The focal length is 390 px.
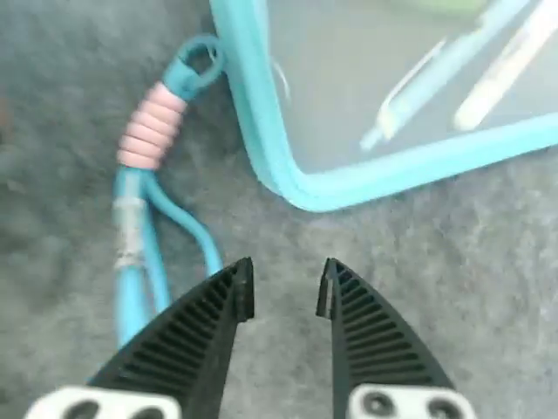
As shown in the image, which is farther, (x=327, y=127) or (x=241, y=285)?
(x=327, y=127)

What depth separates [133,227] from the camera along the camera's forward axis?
161 mm

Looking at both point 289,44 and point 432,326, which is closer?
point 289,44

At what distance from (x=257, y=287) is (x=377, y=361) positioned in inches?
3.76

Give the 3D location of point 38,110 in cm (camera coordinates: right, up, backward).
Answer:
(-9.9, 4.0, -15.7)

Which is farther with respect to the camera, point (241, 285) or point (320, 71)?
point (320, 71)

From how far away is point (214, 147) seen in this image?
16.8 centimetres

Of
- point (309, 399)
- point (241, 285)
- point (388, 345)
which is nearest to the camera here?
point (388, 345)

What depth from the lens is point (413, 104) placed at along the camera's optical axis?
0.575 ft

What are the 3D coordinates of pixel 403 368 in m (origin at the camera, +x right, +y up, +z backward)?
(0.025, -0.034, -0.086)

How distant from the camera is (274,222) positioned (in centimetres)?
17.5

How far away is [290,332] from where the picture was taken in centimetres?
18.2

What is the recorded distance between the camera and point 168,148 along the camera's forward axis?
165mm

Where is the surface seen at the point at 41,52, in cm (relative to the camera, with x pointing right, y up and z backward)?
(-9.6, 6.2, -15.4)

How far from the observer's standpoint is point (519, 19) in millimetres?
177

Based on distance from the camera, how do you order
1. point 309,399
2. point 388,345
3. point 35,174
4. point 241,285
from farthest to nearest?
point 309,399 → point 35,174 → point 241,285 → point 388,345

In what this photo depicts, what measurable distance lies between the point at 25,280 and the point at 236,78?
0.396ft

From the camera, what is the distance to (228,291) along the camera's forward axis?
4.62 inches

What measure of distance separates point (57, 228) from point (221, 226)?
67 mm

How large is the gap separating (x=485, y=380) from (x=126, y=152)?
202 mm

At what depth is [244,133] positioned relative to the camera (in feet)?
0.539

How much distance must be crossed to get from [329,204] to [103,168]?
3.73 inches

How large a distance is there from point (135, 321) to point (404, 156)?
133 mm
